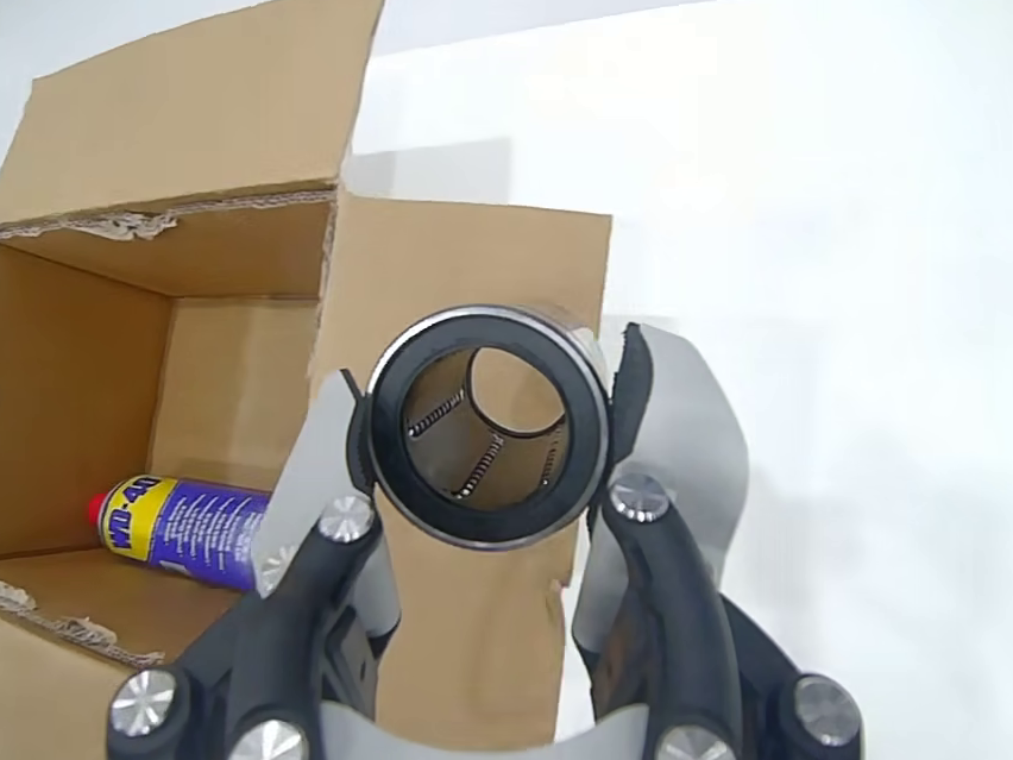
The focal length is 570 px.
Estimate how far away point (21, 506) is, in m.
0.399
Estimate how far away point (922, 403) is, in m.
0.292
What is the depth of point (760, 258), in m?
0.334
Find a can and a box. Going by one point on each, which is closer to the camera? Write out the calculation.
Can: at (180, 525), depth ≈ 38.1 cm
Box: at (121, 272), depth ≈ 42.7 cm
Compare the depths: 38.1 < 42.7
Closer: can
